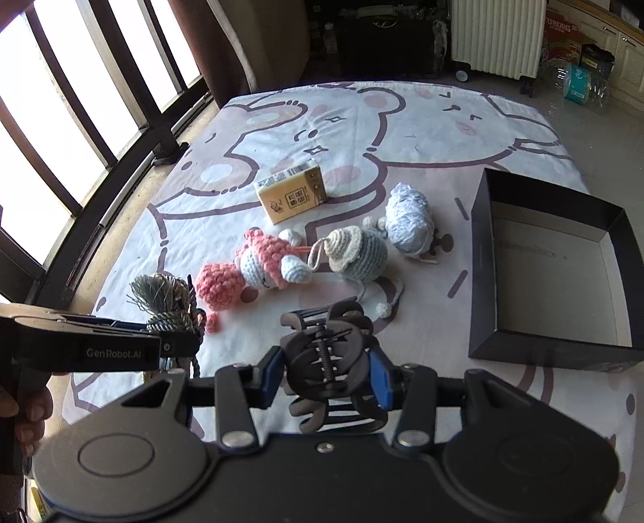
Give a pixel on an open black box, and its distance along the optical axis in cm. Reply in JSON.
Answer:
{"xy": [478, 262], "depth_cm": 25.5}

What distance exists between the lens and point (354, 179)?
36.6 cm

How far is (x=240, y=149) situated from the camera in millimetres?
457

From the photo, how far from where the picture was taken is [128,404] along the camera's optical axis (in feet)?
0.203

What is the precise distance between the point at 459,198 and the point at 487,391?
305 mm

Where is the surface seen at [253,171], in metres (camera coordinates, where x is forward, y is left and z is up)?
(0.406, 0.108, 0.157)

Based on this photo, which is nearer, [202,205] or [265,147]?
[202,205]

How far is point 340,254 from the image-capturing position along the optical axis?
25.8 cm

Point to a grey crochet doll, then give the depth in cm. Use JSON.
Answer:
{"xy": [358, 255], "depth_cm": 25.2}

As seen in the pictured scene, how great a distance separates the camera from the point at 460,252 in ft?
0.953

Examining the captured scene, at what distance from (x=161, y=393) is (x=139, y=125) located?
69.7 cm

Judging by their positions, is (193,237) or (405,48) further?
(405,48)

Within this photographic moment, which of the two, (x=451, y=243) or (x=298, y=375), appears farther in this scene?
(x=451, y=243)

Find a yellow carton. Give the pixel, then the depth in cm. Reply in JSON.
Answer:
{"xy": [291, 195], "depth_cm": 32.4}

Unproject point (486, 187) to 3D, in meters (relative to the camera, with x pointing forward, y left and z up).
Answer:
(0.243, -0.148, 0.086)

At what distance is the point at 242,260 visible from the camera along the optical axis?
0.278 meters

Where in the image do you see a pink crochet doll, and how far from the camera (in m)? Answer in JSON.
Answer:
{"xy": [257, 269], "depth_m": 0.269}

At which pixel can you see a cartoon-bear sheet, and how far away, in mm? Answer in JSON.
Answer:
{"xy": [402, 120], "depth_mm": 433}

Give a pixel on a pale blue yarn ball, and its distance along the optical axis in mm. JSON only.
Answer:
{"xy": [409, 219], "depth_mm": 277}

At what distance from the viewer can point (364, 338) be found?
0.135 metres

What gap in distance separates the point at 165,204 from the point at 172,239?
0.318 ft

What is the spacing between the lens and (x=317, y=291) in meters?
0.293

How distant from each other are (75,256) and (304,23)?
106.8 centimetres
